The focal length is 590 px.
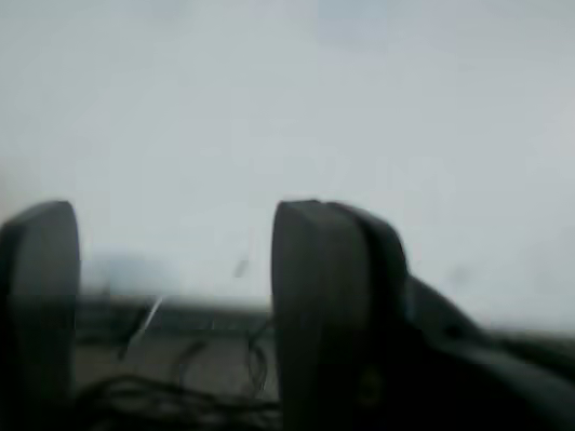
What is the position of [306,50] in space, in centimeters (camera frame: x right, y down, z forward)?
(0.4, -4.0, 15.3)

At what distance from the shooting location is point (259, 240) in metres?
0.15

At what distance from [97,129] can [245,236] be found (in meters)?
0.05

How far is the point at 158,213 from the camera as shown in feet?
0.49

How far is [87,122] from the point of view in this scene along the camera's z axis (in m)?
0.15

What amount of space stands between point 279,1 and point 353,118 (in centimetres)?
3.4

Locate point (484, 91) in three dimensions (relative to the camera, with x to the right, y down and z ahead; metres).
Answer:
(0.046, -0.029, 0.156)

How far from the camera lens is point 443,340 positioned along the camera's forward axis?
0.263 ft

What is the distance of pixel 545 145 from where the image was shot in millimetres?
156

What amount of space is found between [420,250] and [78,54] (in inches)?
3.91

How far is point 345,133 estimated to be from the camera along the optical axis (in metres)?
0.15

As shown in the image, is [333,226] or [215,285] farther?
[215,285]

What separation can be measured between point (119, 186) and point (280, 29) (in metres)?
0.06

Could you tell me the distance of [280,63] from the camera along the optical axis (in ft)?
0.50

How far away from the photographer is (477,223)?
0.503 ft

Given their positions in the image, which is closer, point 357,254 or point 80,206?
point 357,254

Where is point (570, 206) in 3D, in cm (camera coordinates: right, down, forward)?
(6.7, -0.1, 15.6)

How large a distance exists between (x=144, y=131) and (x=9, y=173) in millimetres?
38

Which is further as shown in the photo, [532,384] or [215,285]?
[215,285]

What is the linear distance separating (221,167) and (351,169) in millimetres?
32

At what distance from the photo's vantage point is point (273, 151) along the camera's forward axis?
0.15m
